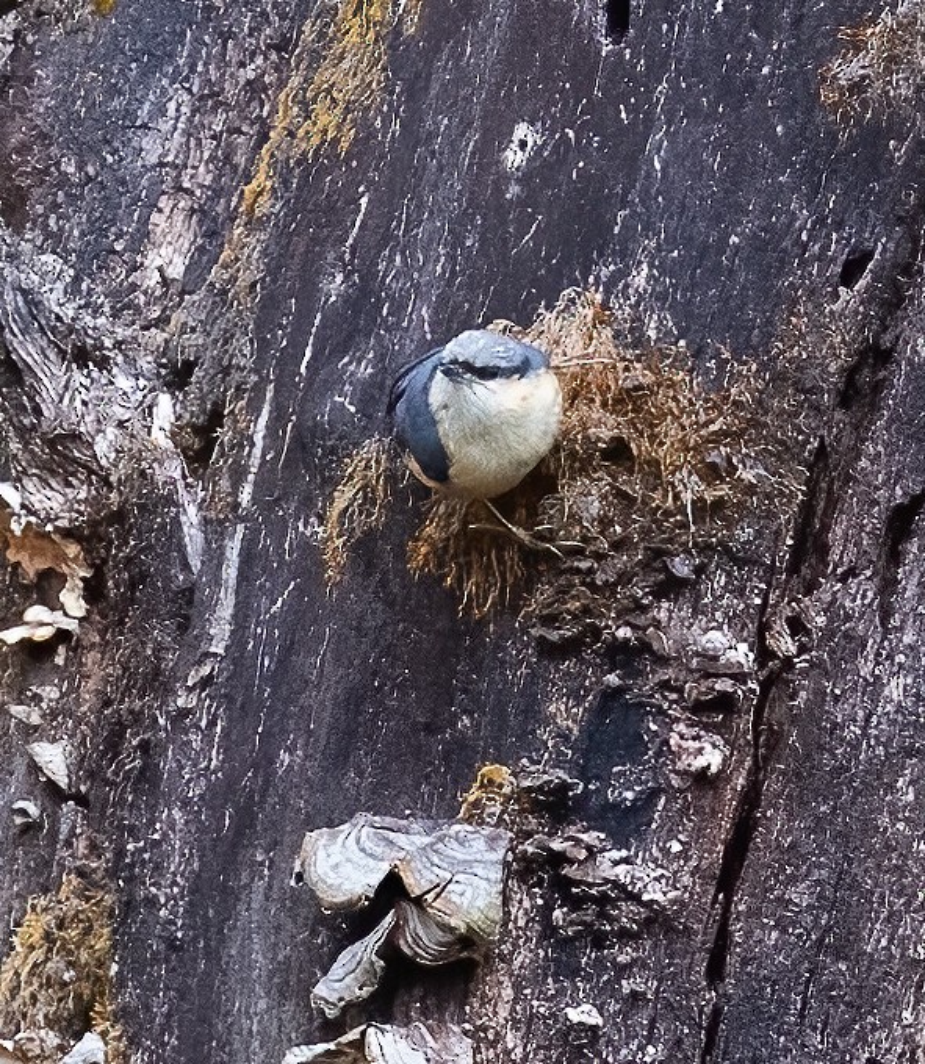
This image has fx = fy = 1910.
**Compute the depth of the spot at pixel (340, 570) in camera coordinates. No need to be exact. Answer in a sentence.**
The camera is separated from the spot at pixel (340, 570) by 0.73 m.

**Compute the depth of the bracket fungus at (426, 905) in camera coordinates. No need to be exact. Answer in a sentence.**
The camera is separated from the bracket fungus at (426, 905) by 0.66 m.

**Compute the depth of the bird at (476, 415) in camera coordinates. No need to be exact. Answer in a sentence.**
The camera is separated from the bird at (476, 415) by 0.68 m.

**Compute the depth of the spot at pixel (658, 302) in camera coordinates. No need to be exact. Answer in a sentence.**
The camera is separated from the spot at pixel (658, 302) by 0.71 m.

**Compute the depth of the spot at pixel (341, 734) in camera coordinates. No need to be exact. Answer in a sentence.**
The camera is separated from the spot at pixel (341, 734) by 0.72 m.

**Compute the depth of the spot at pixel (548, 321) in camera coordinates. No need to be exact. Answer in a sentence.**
The camera is separated from the spot at pixel (548, 321) by 0.72 m.

